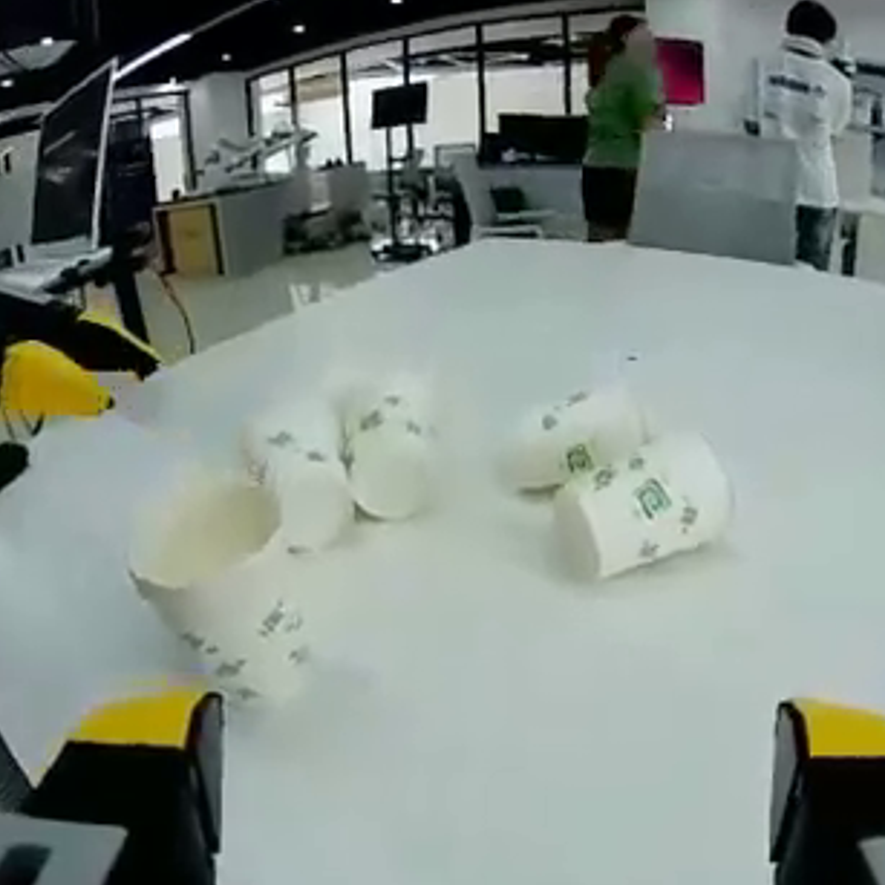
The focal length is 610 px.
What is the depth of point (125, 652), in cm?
27.0
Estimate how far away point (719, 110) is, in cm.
414.2
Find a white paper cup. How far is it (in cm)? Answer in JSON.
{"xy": [390, 442], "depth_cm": 36.6}
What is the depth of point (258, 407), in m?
0.55
